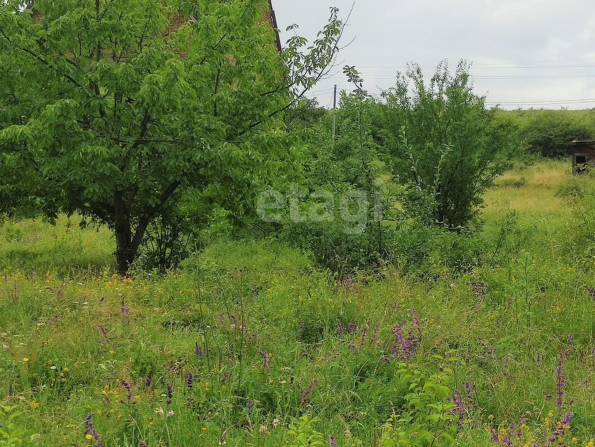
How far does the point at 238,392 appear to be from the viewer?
12.3 feet

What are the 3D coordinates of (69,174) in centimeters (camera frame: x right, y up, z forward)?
(-309, 67, 756)

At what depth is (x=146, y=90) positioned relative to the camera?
6872 millimetres

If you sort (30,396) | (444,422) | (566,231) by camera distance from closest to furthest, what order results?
(444,422), (30,396), (566,231)

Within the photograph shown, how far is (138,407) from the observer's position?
350 centimetres

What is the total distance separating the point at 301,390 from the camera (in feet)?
12.4

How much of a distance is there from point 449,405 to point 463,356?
2.25m

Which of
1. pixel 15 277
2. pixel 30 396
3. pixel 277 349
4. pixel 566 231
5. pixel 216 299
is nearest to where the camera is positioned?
pixel 30 396

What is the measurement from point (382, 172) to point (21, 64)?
9.40 metres

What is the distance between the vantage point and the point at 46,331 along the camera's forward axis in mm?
4733

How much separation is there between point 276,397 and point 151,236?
22.9 ft

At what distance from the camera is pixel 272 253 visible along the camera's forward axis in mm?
9152

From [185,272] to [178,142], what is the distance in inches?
76.0

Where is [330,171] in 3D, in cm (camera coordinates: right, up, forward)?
(71, 113, 1175)

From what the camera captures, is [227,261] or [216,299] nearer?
[216,299]

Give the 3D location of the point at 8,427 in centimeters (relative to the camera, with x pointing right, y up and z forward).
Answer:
(-136, -96, 271)

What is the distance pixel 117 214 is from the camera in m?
8.95

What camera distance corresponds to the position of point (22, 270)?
864cm

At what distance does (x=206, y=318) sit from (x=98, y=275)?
378cm

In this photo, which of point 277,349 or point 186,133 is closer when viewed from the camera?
point 277,349

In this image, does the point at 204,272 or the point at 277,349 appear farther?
the point at 204,272

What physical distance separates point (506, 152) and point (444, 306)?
905 cm

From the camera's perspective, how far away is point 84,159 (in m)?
7.37
